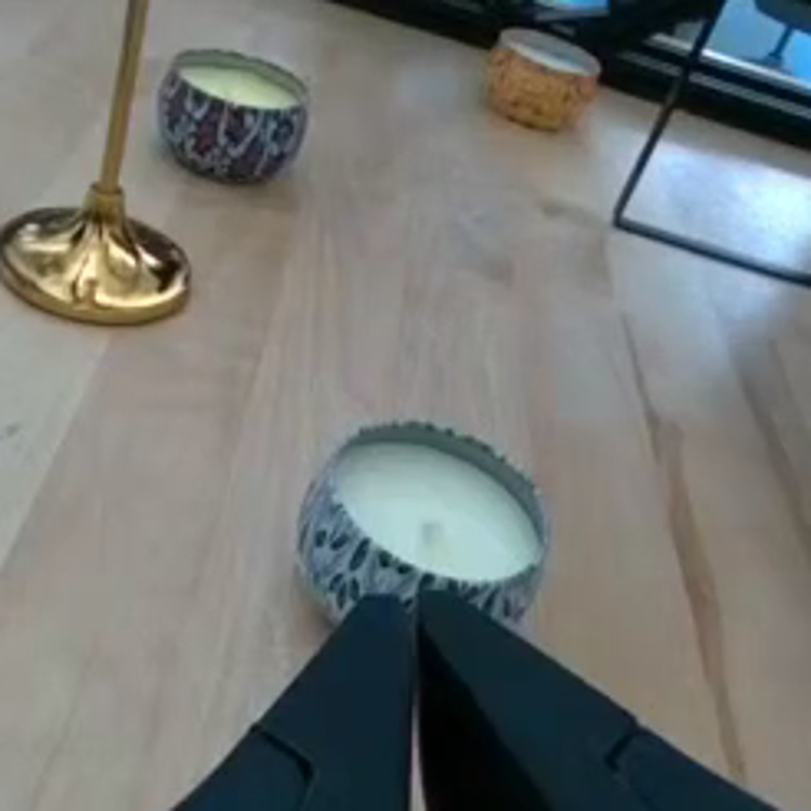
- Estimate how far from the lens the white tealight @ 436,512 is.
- roughly 269 mm
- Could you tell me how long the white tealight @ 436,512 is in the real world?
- roughly 55 mm
